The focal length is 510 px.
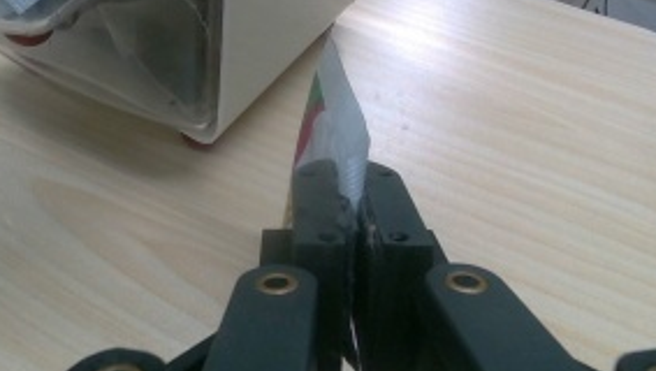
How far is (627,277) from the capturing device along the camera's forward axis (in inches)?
8.15

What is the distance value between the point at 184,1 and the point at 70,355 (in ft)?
0.36

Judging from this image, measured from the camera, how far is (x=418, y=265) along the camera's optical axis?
77 millimetres

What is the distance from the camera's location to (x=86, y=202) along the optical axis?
0.18m

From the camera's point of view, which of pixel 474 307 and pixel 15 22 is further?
pixel 15 22

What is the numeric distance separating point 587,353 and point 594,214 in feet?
0.24

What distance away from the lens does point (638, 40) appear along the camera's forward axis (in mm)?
368

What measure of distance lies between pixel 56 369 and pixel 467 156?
18.5cm

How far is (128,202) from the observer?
0.18 metres

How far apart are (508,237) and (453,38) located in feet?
0.52

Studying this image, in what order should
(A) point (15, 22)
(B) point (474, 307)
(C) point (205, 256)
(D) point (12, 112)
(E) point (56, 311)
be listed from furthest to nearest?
(D) point (12, 112) > (C) point (205, 256) > (E) point (56, 311) > (A) point (15, 22) > (B) point (474, 307)

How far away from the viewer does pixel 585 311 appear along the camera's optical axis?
0.19 meters

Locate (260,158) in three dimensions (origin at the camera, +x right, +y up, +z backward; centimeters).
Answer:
(-2.9, 1.1, -21.2)

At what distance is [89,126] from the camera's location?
0.672 ft

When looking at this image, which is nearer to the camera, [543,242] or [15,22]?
[15,22]

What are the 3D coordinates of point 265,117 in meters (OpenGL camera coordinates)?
(-0.029, 0.032, -0.231)

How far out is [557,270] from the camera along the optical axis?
0.663 feet
